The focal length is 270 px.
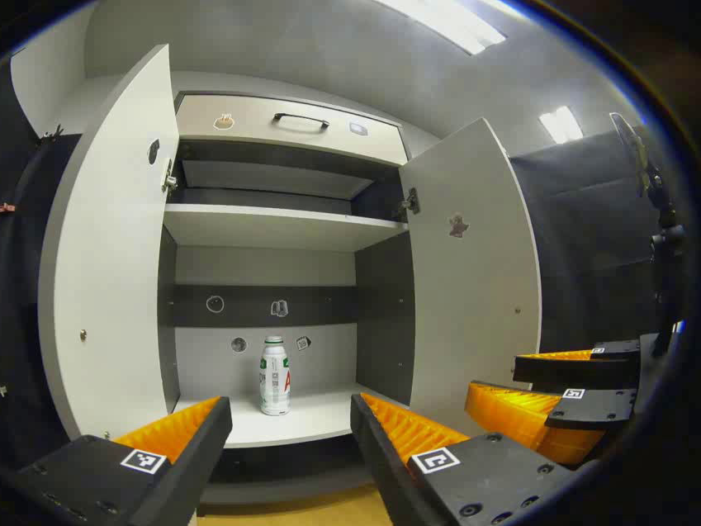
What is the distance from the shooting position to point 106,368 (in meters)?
0.139

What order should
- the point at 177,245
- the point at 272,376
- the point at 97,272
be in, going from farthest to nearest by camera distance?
the point at 177,245
the point at 272,376
the point at 97,272

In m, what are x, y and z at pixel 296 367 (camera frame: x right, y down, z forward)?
(-0.140, 0.335, 0.678)

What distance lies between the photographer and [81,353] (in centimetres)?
10.4

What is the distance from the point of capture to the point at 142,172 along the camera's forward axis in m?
0.227

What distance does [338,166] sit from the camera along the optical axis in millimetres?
582

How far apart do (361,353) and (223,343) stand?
400 millimetres

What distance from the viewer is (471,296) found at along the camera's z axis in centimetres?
42.0

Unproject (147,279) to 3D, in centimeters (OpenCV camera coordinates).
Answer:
(-26.8, 2.3, 27.6)

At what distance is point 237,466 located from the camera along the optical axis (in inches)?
17.53

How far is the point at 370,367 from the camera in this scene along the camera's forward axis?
0.694 metres

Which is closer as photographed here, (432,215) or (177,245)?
(432,215)

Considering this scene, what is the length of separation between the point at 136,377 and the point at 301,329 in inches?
20.29

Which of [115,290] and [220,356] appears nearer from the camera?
[115,290]

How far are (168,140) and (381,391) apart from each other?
0.789m

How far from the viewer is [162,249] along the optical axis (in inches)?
16.32

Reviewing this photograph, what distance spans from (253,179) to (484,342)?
65.3 centimetres
